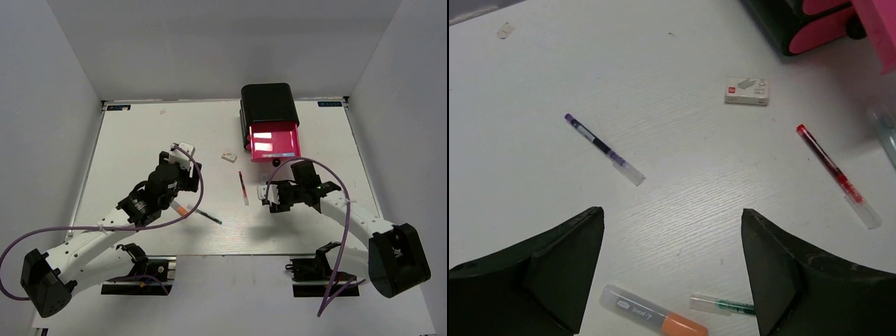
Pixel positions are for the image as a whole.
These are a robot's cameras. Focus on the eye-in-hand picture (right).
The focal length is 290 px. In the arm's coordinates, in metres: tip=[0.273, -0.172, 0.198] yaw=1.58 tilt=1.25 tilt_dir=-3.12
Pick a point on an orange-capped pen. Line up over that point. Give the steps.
Orange-capped pen: pixel (653, 316)
Going straight down, the gripper lands at: (685, 256)
Error right in the picture ≈ -0.036 m
Error up in the picture ≈ -0.063 m
Picture right, in the arm's axes = (cos(yaw), sin(yaw)) = (cos(1.58), sin(1.58)) = (-0.009, 1.000)
Picture up, in the arm's axes = (-sin(yaw), cos(yaw)) = (-1.000, -0.009)
Move = error right * picture right + error up * picture up = -0.036 * (-0.009, 1.000) + (-0.063) * (-1.000, -0.009) = (0.063, -0.035) m
Goal = tip + move = (0.273, -0.172) + (0.063, -0.035) = (0.336, -0.207) m
Distance to move = sqrt(0.063^2 + (-0.035)^2) = 0.072 m
Lined up before the move (within 0.02 m)? 0.072 >= 0.02, so no
